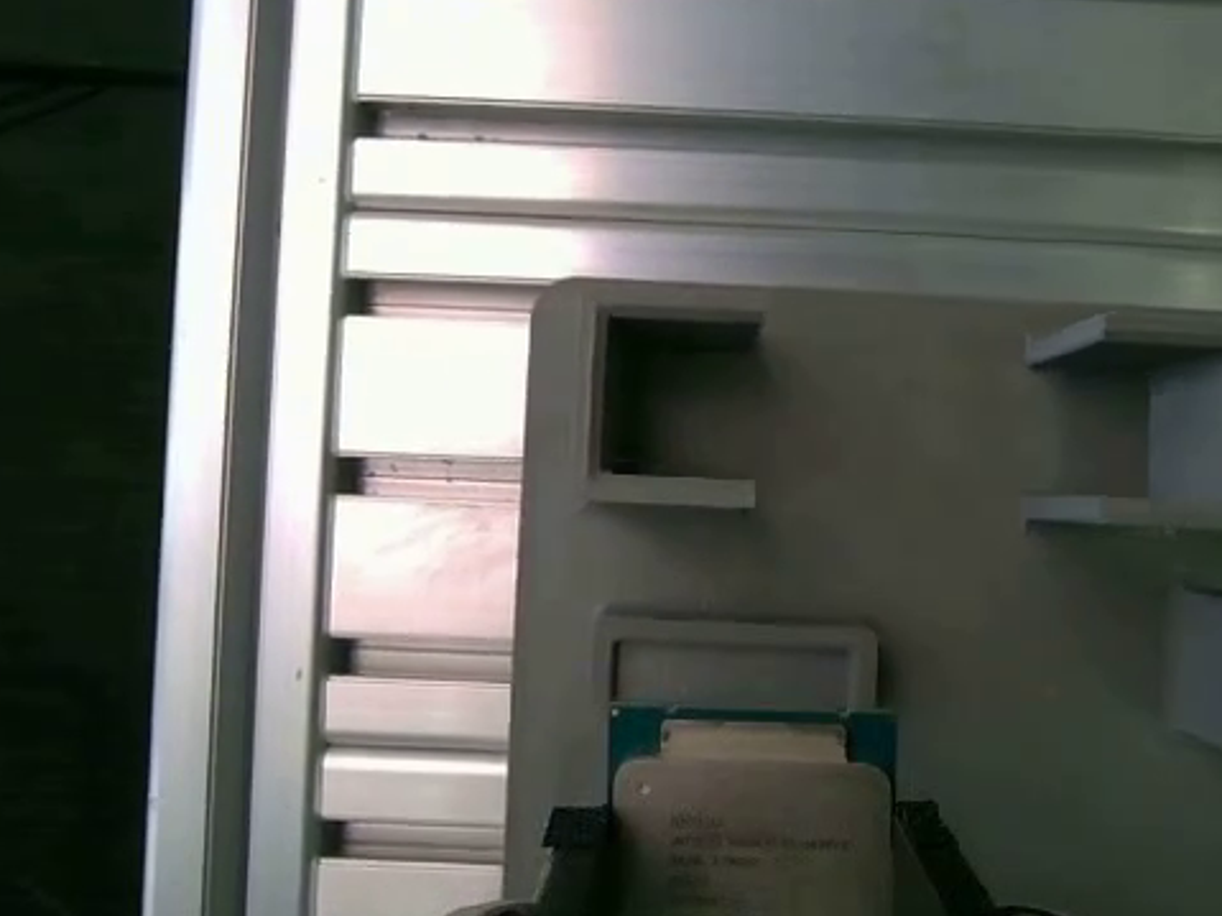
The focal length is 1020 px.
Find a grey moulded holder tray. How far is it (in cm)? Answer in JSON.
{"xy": [1167, 396], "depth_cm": 21.2}
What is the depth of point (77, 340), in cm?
105.8
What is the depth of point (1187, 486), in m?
0.203
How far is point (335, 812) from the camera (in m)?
0.222
